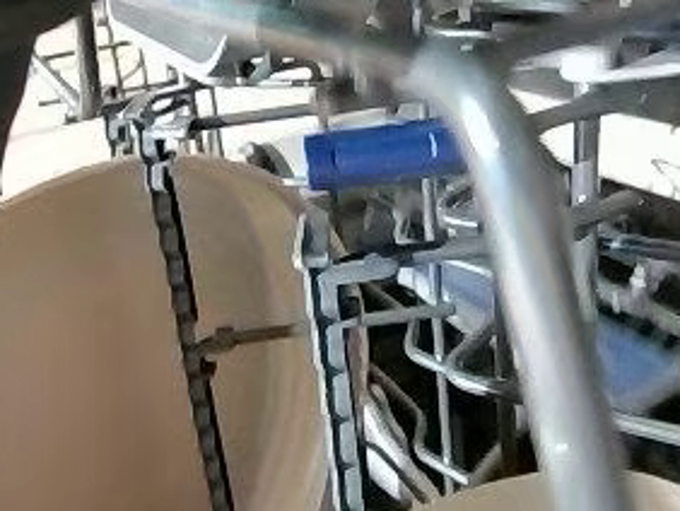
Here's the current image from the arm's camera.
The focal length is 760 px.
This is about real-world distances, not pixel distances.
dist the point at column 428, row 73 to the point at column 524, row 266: 2 centimetres
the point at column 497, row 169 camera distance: 7 centimetres
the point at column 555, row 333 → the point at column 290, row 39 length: 5 centimetres
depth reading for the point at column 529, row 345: 7 centimetres
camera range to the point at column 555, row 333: 7 centimetres
